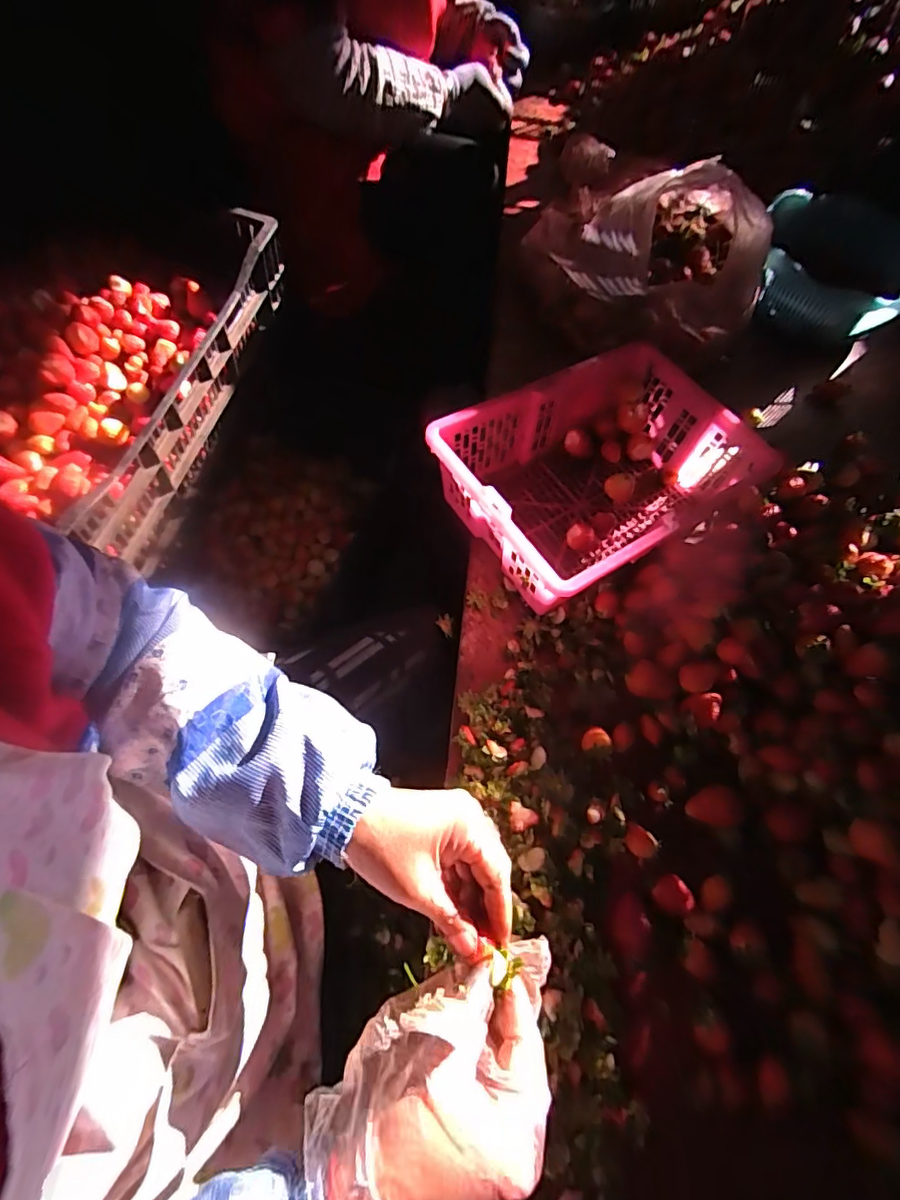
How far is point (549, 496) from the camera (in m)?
0.473
